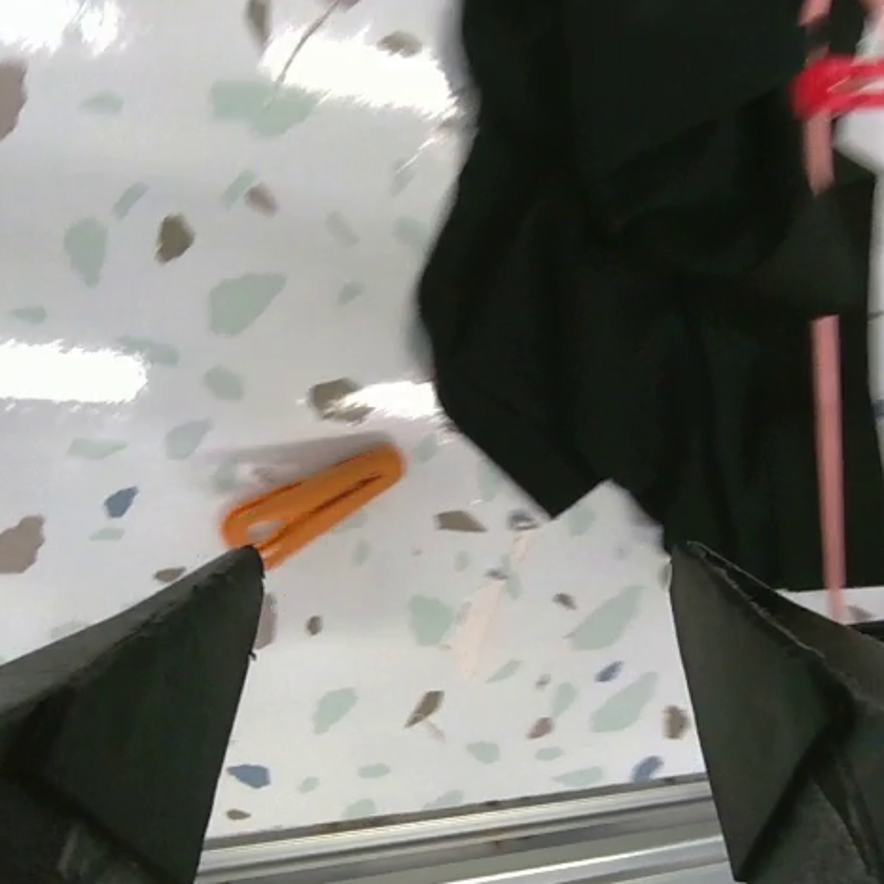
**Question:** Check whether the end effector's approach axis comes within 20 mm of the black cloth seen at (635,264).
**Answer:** No.

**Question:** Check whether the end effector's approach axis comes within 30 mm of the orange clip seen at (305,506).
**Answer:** No.

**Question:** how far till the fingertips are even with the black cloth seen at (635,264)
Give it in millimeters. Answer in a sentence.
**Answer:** The fingertips would draw level with the black cloth seen at (635,264) after a forward move of 118 mm.

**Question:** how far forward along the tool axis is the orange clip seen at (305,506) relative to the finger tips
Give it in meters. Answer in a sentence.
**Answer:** Depth-wise, along the approach, the orange clip seen at (305,506) lies in front of the fingers by 0.053 m.

